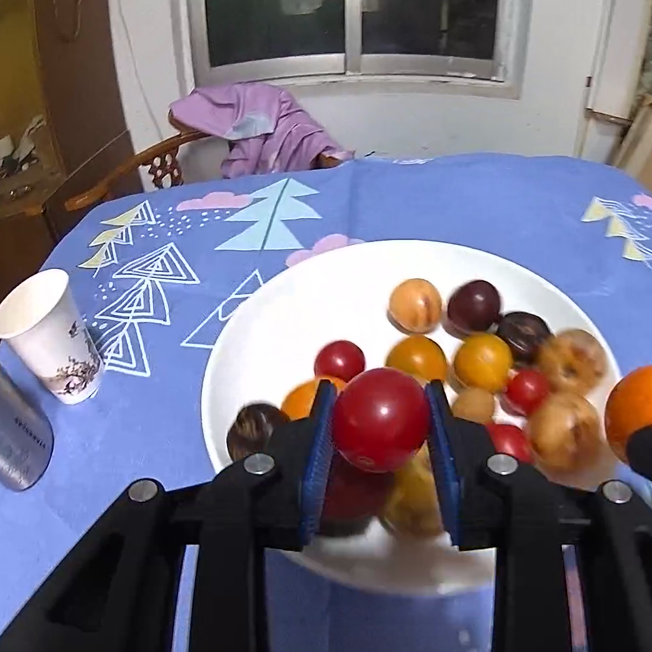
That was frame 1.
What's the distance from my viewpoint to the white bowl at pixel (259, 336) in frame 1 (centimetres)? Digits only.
24.9
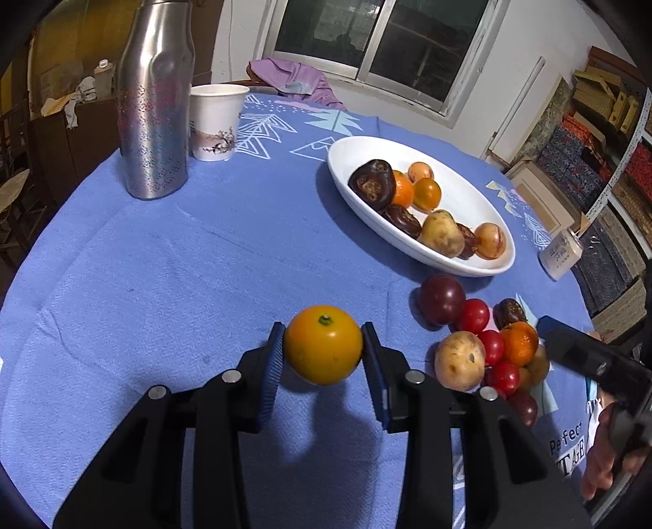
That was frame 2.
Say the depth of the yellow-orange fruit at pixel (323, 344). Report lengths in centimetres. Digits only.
9.7
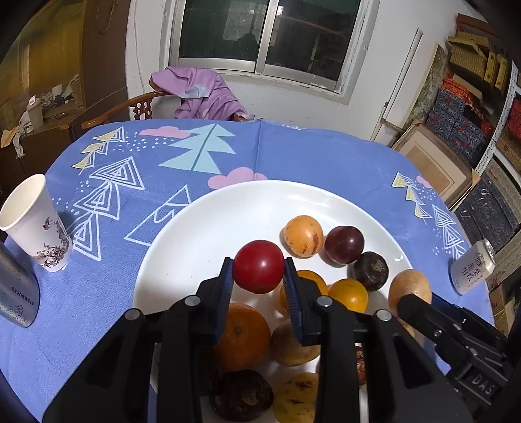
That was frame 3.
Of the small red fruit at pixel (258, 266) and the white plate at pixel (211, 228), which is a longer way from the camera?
white plate
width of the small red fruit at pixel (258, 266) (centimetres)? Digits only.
2.9
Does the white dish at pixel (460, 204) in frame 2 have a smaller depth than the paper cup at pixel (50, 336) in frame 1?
Nope.
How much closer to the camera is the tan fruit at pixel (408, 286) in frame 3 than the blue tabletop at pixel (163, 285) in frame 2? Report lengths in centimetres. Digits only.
4.3
